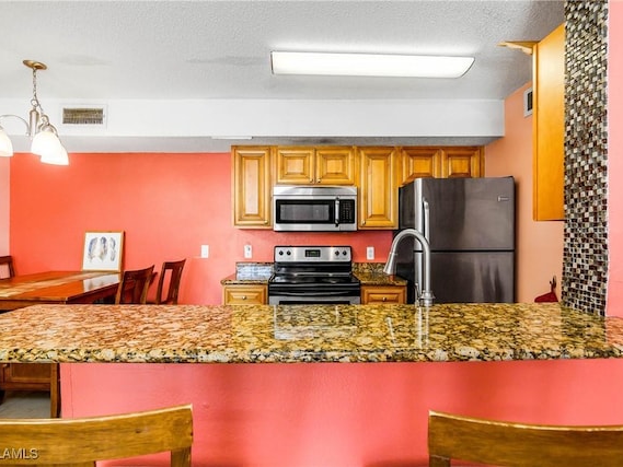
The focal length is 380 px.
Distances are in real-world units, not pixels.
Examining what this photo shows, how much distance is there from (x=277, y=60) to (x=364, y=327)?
1.82 m

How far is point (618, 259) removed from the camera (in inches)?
44.3

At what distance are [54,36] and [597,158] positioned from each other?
2.63m

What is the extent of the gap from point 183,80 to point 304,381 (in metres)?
2.37

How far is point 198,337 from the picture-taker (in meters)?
0.94

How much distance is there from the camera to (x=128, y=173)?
3.90 m

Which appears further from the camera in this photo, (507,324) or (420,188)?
(420,188)

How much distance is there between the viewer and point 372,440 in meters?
1.09

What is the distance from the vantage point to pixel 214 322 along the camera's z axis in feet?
3.66

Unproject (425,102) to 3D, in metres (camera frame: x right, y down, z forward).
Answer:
(0.92, -1.06, 3.09)

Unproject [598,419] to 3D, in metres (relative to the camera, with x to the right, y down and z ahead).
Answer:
(0.82, 0.53, 1.09)

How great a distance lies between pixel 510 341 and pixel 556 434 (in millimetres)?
342

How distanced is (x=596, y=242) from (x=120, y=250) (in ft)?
12.8

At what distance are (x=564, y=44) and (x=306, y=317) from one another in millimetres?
1324

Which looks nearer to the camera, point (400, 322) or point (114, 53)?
point (400, 322)

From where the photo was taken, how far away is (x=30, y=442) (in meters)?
0.59

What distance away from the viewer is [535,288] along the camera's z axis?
260 centimetres

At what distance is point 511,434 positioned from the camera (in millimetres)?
588

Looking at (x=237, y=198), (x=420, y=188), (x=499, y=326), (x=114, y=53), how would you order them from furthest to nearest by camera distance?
1. (x=237, y=198)
2. (x=420, y=188)
3. (x=114, y=53)
4. (x=499, y=326)

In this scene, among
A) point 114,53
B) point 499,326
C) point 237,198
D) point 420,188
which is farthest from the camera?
point 237,198

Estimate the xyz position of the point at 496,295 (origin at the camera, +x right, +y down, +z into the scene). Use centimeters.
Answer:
(135, 46, 279)

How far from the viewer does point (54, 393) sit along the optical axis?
2.47 metres
